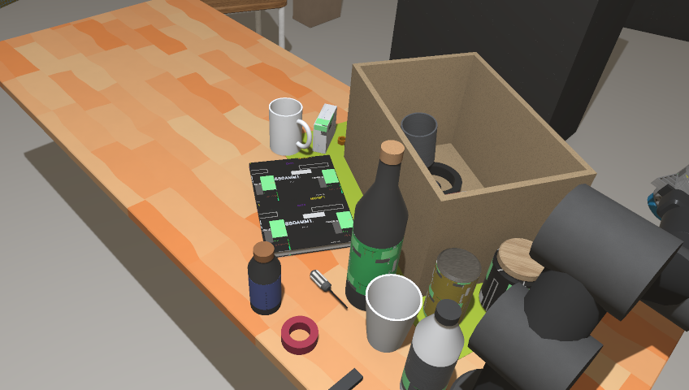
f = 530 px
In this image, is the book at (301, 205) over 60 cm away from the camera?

Yes.

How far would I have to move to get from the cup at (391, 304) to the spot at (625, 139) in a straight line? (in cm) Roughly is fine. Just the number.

212

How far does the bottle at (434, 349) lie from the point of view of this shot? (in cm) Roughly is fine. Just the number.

65

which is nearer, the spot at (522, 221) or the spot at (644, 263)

spot at (644, 263)

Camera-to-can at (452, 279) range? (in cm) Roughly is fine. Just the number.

76

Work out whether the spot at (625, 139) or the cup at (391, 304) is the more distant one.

spot at (625, 139)

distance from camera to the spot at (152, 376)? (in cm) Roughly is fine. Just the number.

147

